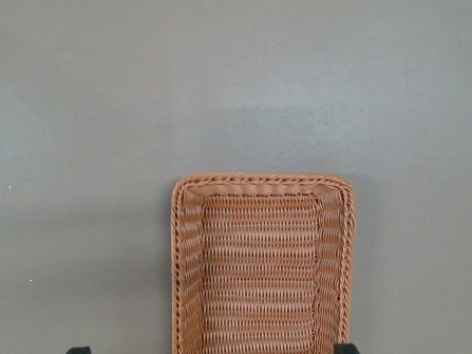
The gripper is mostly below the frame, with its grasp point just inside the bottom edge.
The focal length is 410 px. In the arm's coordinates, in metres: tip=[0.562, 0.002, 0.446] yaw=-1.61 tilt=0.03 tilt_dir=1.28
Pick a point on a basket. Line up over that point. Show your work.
Basket: pixel (263, 241)
Where the gripper would land: (240, 212)
Error right in the picture: about 0.033 m
Error up in the picture: about -0.044 m
Picture right, in the arm's axes = (cos(yaw), sin(yaw)) = (cos(-1.61), sin(-1.61)) = (-0.039, -0.999)
Picture up, in the arm's axes = (-sin(yaw), cos(yaw)) = (0.999, -0.039)
Move = error right * picture right + error up * picture up = 0.033 * (-0.039, -0.999) + (-0.044) * (0.999, -0.039) = (-0.045, -0.031) m
Target = tip + move = (0.562, 0.002) + (-0.045, -0.031) = (0.517, -0.029) m
Distance to move = sqrt((-0.045)^2 + (-0.031)^2) = 0.055 m
Lined up already (within 0.02 m)? 0.055 >= 0.02, so no
